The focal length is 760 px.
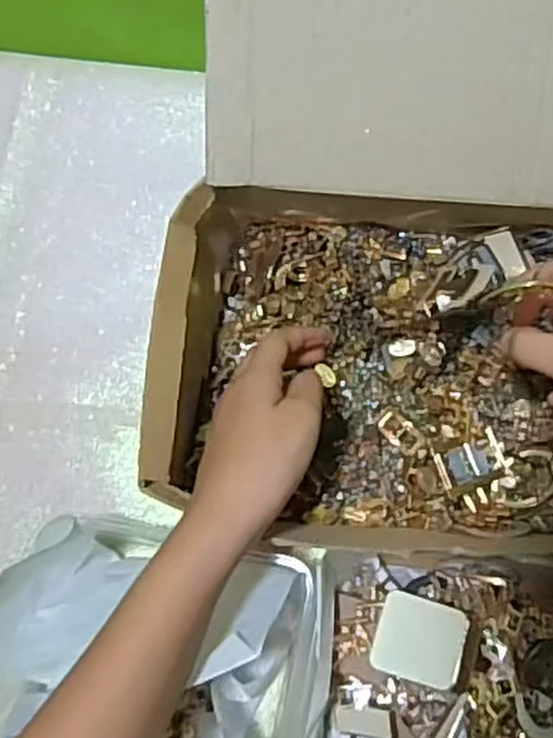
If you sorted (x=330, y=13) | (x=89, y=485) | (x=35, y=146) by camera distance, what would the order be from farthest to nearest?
(x=35, y=146)
(x=89, y=485)
(x=330, y=13)

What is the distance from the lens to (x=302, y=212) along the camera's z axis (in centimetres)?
51.6

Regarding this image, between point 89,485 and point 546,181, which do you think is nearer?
point 546,181

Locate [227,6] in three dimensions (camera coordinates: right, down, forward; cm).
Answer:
(-2.7, -20.8, 42.1)

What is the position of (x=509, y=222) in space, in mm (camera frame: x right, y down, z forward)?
(160, -101, 494)

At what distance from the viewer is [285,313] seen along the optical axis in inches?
20.76

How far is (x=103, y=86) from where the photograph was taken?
0.603m

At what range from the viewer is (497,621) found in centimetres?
44.1

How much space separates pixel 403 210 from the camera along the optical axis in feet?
1.676

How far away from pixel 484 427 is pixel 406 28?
25.3cm

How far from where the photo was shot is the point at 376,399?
504 mm

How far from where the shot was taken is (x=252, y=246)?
0.547 m

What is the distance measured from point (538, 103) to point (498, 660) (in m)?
0.324

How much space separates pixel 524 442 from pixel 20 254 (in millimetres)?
385

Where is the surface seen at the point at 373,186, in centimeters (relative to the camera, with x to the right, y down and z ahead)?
(6.0, -11.4, 45.4)

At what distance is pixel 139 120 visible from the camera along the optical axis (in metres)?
0.598

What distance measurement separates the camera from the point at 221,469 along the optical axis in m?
0.387

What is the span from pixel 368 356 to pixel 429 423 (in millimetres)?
60

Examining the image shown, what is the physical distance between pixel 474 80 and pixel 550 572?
301 millimetres

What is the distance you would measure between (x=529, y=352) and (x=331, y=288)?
7.76 inches

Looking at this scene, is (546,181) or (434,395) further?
(434,395)

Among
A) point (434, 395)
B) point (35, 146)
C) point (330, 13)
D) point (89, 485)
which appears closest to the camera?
point (330, 13)
